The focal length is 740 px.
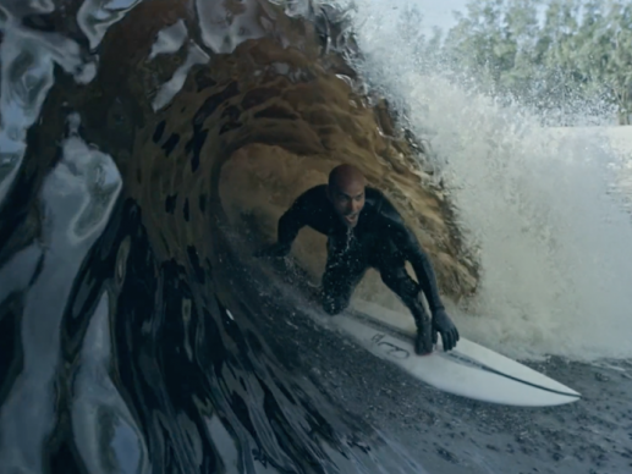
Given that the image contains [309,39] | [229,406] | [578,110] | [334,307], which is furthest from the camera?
[578,110]

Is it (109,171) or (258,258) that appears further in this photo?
(258,258)

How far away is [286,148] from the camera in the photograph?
5301 mm

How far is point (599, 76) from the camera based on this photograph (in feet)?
52.7

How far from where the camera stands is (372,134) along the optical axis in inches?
176

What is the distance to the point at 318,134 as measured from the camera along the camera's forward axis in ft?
16.0

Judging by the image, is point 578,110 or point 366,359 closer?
point 366,359

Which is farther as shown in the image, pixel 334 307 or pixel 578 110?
pixel 578 110

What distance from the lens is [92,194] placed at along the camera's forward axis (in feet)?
7.54

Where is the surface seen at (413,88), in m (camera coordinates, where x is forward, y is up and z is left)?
(4.29, 0.87, -0.57)

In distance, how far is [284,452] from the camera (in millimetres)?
2584

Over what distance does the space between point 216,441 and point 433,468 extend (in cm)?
94

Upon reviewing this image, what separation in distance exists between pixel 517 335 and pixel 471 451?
5.74 ft

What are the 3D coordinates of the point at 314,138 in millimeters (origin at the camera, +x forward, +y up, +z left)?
(4951, 660, 7)

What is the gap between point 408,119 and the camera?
422 centimetres

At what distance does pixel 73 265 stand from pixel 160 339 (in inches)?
18.3

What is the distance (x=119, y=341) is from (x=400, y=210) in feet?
9.76

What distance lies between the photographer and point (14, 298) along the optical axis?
77.9 inches

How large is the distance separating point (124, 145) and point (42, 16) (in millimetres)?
499

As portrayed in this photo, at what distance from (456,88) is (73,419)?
3.48 m

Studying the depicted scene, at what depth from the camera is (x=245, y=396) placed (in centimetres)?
279

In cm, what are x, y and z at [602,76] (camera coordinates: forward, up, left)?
(1611, 358, -636)

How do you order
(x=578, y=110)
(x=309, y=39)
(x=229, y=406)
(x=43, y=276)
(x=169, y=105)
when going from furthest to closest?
(x=578, y=110)
(x=309, y=39)
(x=169, y=105)
(x=229, y=406)
(x=43, y=276)
